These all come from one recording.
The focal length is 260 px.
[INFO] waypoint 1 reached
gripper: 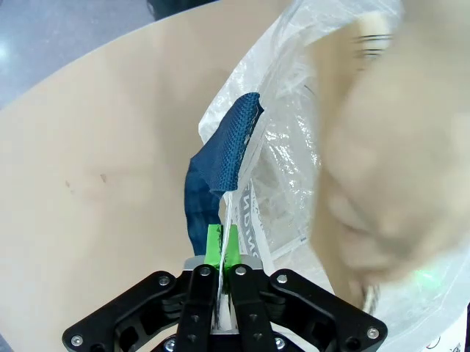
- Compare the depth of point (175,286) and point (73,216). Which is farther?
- point (73,216)
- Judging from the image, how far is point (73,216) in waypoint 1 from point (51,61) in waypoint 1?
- about 106.5 centimeters
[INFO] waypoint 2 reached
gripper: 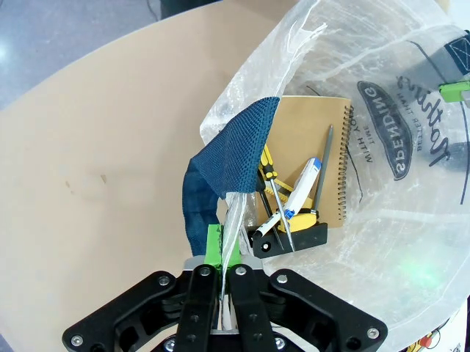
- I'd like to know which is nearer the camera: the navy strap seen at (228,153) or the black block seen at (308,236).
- the navy strap
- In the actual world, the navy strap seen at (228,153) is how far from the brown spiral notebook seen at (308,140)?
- about 13.3 centimeters
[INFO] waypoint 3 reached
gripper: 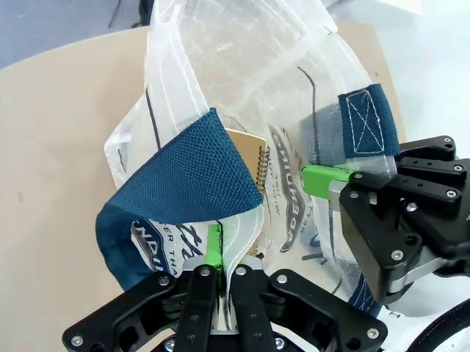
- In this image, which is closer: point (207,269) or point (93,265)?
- point (207,269)
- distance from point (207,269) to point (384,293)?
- about 7.4 centimeters
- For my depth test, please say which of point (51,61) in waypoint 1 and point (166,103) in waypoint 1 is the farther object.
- point (51,61) in waypoint 1
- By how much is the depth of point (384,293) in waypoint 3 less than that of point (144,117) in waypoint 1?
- 28.0 centimeters
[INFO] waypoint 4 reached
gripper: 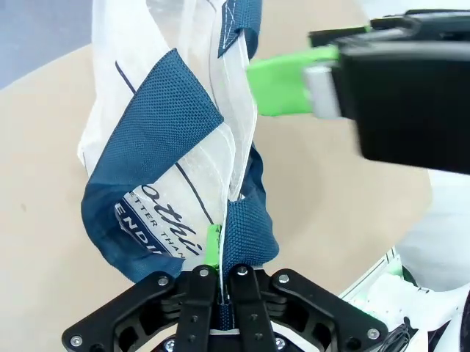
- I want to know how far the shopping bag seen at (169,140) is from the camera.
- about 12.8 centimeters
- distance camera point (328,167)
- about 47.1 centimeters
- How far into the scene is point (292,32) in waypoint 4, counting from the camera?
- about 46.5 centimeters
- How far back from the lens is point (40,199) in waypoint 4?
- about 31.4 centimeters
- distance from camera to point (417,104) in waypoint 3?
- about 70.1 centimeters
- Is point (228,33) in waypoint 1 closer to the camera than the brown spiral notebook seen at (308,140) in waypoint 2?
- nope
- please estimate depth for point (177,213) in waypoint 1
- about 37.3 centimeters
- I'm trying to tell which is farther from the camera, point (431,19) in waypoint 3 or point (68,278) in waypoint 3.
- point (431,19) in waypoint 3
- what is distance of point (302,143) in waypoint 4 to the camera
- about 45.6 centimeters
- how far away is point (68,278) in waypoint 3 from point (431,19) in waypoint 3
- about 122.7 centimeters
